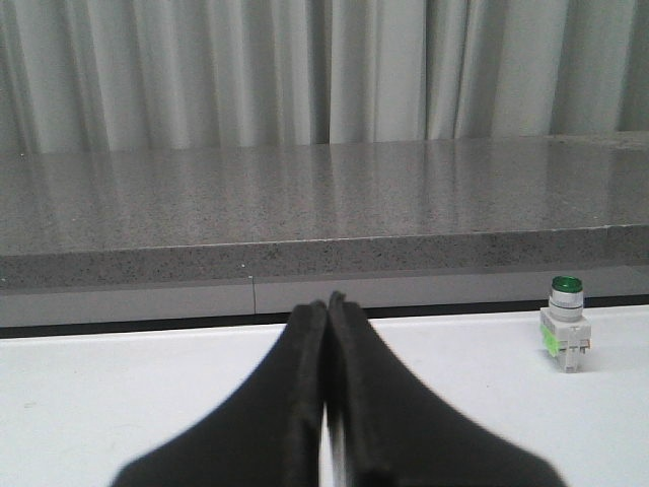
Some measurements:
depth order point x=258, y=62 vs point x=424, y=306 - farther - Point x=258, y=62.
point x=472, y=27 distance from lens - 1054 millimetres.
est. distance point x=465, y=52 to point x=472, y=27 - 49 millimetres.
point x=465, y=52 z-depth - 1073 millimetres.
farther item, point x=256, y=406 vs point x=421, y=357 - Point x=421, y=357.
